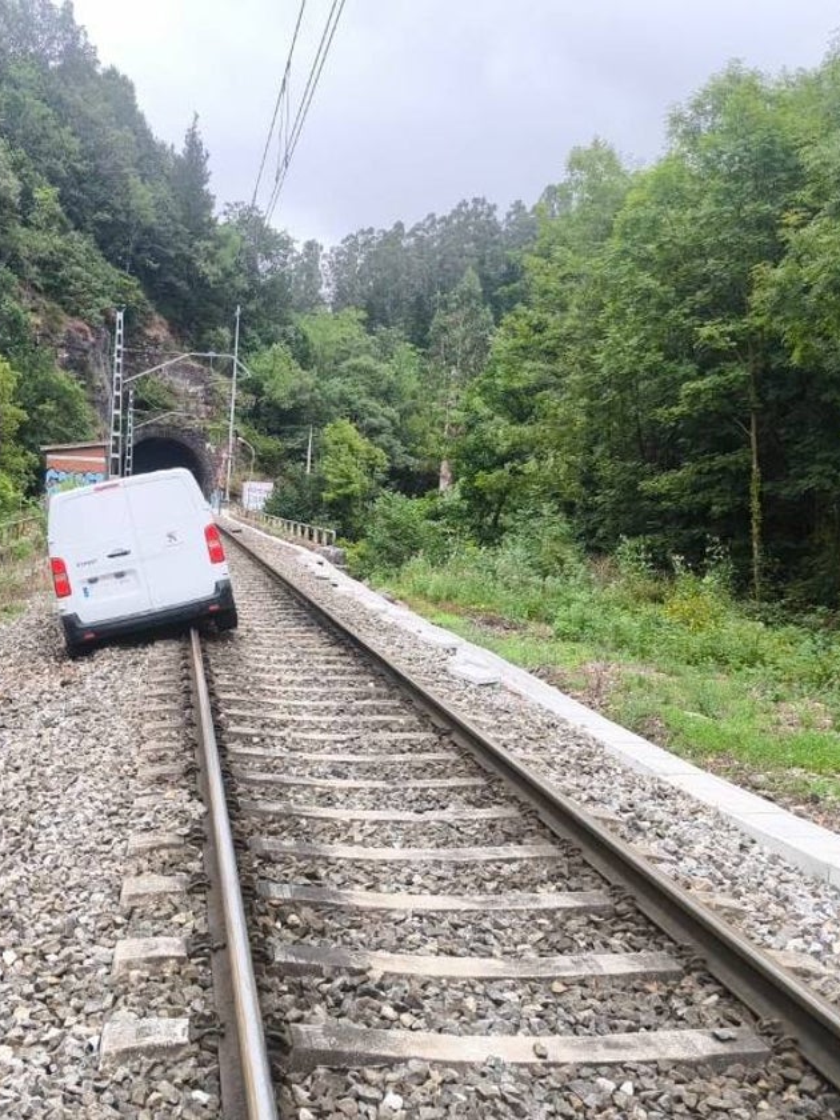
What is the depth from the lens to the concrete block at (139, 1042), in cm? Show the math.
Edge pixels: (100, 1039), (190, 1039)
Real span across the view ≈ 30.0 cm
Span in the image = 190 - 100 = 90 px
Focal length ≈ 1030 px
Distance from the camera = focal length · real span / span in the image = 1030 · 30.0 / 90 = 343.3 cm
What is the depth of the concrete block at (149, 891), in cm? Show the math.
Edge pixels: (120, 894), (188, 878)
Real span across the view ≈ 32.0 cm
Span in the image = √((188 - 120)² + (894 - 878)²) = 70 px
Distance from the camera = focal length · real span / span in the image = 1030 · 32.0 / 70 = 470.9 cm
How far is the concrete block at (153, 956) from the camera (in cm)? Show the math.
Edge pixels: (113, 958), (186, 944)
Real span across the view ≈ 29.1 cm
Span in the image = √((186 - 113)² + (958 - 944)²) = 74 px
Distance from the camera = focal length · real span / span in the image = 1030 · 29.1 / 74 = 405.0 cm
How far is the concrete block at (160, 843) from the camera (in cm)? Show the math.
Edge pixels: (127, 848), (185, 836)
Real span across the view ≈ 30.9 cm
Span in the image = √((185 - 127)² + (848 - 836)²) = 59 px
Distance from the camera = focal length · real span / span in the image = 1030 · 30.9 / 59 = 539.4 cm
